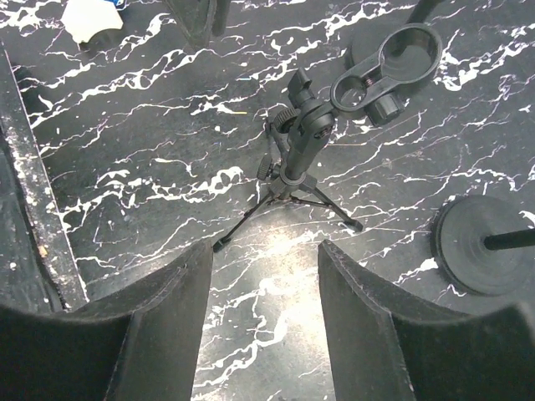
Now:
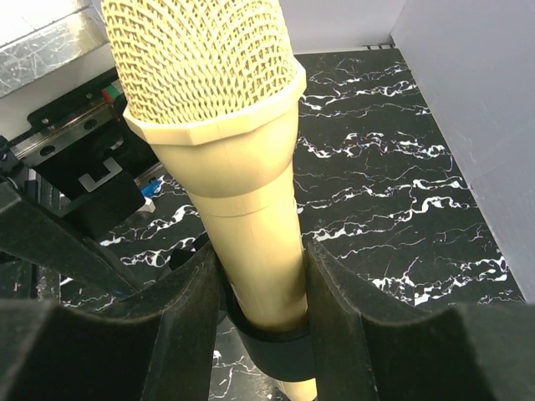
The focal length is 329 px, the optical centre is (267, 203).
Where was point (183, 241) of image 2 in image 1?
[167, 56]
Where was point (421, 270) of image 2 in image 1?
[464, 44]
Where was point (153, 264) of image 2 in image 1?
[137, 87]
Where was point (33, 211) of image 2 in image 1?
moved
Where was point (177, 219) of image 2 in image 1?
[154, 31]
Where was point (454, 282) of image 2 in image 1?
[506, 52]
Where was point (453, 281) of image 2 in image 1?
[504, 50]
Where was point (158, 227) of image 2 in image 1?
[132, 45]
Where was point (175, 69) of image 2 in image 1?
out of view
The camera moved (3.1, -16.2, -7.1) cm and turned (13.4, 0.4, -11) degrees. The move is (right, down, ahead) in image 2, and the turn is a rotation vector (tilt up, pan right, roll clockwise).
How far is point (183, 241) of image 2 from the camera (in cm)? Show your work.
Match in image 1: (167, 56)
Lens distortion: small
Without the rotation = (167, 56) rotated by (-13.4, -0.4, 11) degrees = (193, 126)
Parallax in y = 126 − 241 = -115 px
Pixels from centre = 126 − 203 = -77 px
Depth = (focal length × move down − pixels from centre × move ahead) / parallax = (329 × (-16.2) − (-77) × (-7.1)) / (-115) = (-5329.8 − 546.7) / (-115) = -5876.5 / (-115) = 51.1 cm
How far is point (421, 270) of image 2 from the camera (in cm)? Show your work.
Match in image 1: (464, 44)
Lens distortion: small
Without the rotation = (464, 44) rotated by (-13.4, -0.4, 11) degrees = (466, 167)
Parallax in y = 167 − 270 = -103 px
Pixels from centre = 167 − 203 = -36 px
Depth = (focal length × move down − pixels from centre × move ahead) / parallax = (329 × (-16.2) − (-36) × (-7.1)) / (-103) = (-5329.8 − 255.6) / (-103) = -5585.4 / (-103) = 54.2 cm
